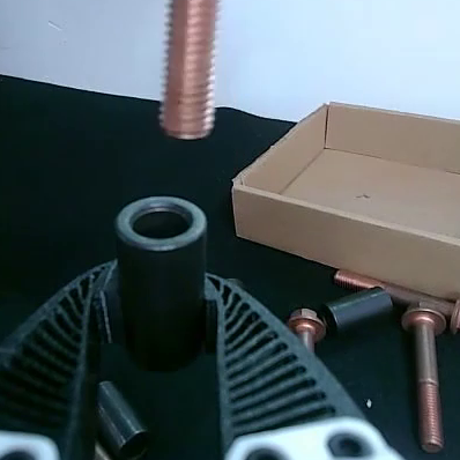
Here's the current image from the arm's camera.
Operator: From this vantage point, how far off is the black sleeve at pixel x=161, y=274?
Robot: About 10.4 centimeters.
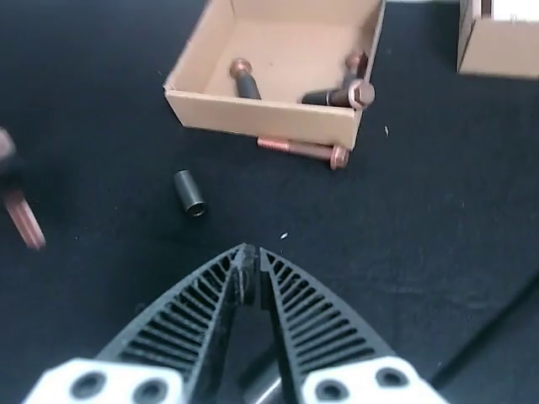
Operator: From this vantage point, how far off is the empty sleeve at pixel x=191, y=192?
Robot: About 27.6 centimeters.
